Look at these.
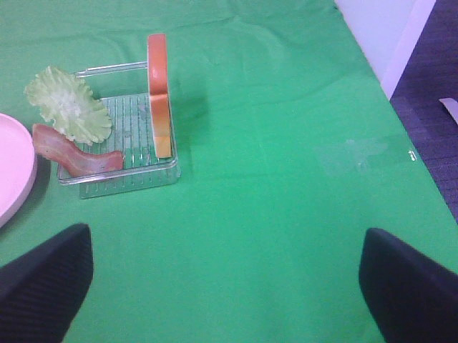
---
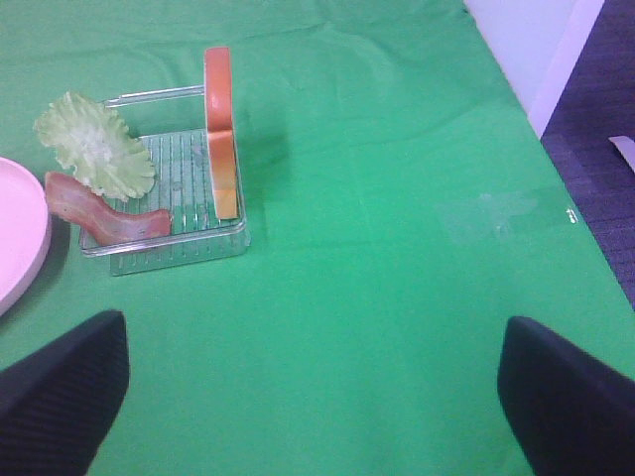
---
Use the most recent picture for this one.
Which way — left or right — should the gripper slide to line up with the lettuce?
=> Left
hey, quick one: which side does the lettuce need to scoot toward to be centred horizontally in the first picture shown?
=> Right
